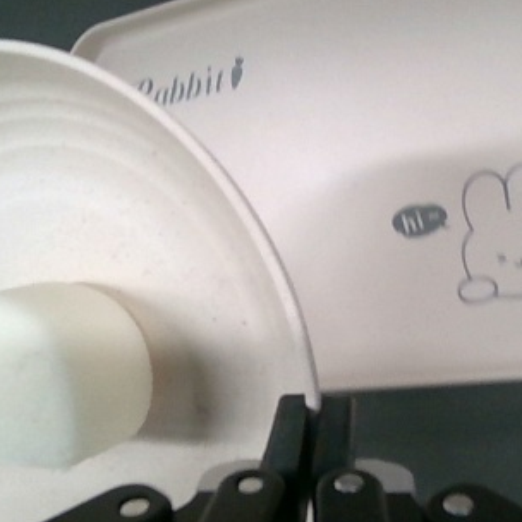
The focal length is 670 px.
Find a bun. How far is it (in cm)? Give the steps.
Position in the image: (24, 371)
Endpoints: (22, 287), (22, 466)
Span in the image = 466 - 287 = 179 px
Physical span ≈ 4.3 cm
Distance = focal length × physical span / span in the image = 670 × 4.3 / 179 = 16.1 cm
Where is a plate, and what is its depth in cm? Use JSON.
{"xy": [14, 172], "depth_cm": 18.8}
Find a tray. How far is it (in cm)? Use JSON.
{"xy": [447, 88], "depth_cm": 32.9}
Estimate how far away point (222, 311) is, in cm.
17.4
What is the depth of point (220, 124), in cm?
37.1
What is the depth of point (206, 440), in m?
0.184
